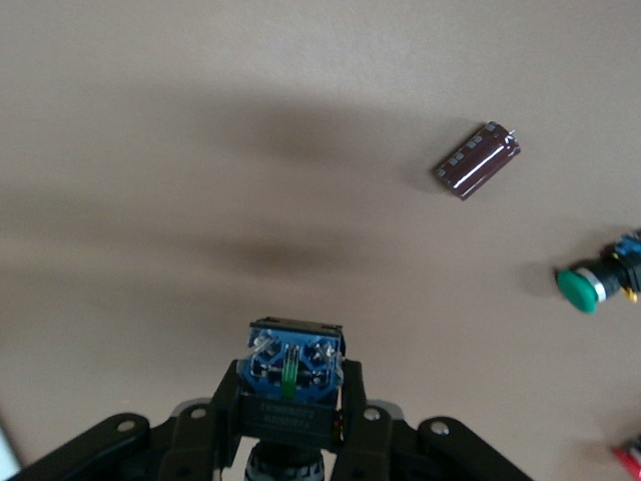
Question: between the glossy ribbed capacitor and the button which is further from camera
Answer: the glossy ribbed capacitor

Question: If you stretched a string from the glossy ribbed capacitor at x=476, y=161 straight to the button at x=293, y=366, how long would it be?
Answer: about 8 inches

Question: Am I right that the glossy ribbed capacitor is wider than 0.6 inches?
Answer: yes

